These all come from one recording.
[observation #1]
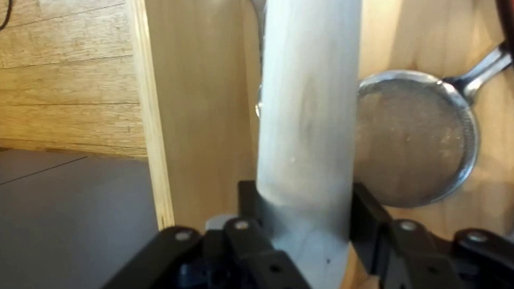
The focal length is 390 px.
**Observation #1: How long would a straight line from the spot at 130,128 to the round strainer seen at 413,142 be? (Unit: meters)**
1.12

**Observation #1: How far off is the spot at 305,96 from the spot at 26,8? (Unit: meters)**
1.52

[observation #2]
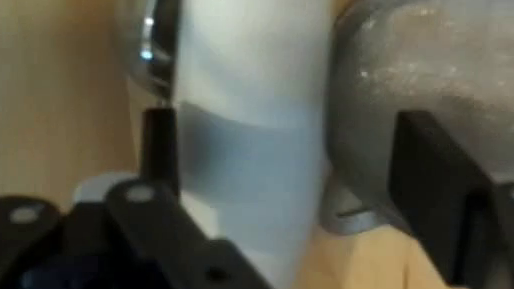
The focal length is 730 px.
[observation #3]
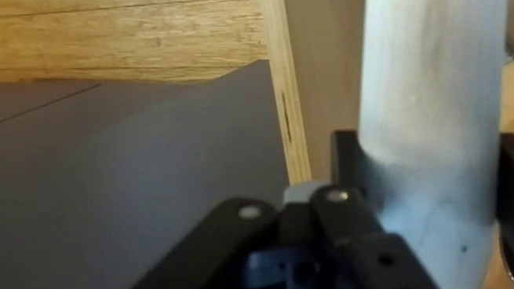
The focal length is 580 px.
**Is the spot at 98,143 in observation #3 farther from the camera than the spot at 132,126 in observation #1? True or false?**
false

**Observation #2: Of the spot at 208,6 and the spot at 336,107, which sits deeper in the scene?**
spot at 336,107

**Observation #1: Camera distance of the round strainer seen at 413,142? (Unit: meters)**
0.21

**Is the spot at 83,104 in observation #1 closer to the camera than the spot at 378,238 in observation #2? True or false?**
false

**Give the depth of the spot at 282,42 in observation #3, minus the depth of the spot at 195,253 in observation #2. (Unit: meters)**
0.13

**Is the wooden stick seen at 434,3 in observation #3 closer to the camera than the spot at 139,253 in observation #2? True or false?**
false

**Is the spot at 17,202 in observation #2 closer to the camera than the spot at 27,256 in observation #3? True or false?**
true

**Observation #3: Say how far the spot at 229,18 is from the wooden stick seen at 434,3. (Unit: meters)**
1.05

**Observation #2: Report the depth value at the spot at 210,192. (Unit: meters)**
0.17

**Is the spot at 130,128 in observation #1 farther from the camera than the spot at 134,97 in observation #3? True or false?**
true

